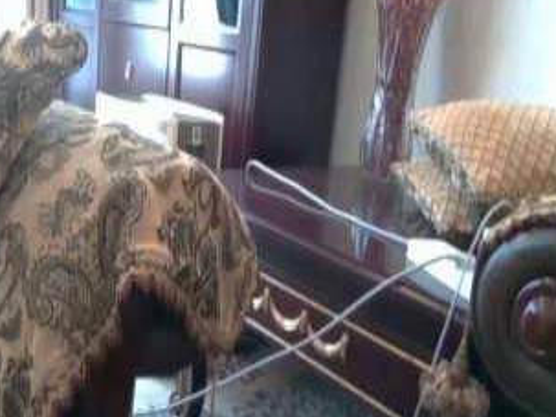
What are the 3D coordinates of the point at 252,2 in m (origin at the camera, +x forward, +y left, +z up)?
(1.937, 0.088, 0.483)

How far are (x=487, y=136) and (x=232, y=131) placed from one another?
2.971 feet

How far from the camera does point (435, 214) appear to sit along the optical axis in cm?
137.0

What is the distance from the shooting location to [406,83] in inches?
72.65

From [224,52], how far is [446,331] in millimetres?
1282

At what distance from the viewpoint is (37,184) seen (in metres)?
0.69

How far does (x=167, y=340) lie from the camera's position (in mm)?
704

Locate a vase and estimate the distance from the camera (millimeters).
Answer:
[395, 78], 1836 millimeters

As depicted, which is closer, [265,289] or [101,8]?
[265,289]

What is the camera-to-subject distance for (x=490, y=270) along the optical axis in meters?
0.89

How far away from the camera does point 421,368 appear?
1.04m

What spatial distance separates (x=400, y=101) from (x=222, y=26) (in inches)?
24.82

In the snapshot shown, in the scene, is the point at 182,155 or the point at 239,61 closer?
the point at 182,155

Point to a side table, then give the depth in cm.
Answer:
(344, 247), 121.5 cm

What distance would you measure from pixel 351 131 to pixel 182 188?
5.091 feet

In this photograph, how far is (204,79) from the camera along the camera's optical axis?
2134 mm

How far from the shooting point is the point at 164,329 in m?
0.69

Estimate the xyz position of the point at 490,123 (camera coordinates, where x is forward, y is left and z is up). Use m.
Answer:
(1.362, -0.449, 0.132)

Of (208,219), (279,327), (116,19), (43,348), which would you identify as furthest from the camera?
(116,19)
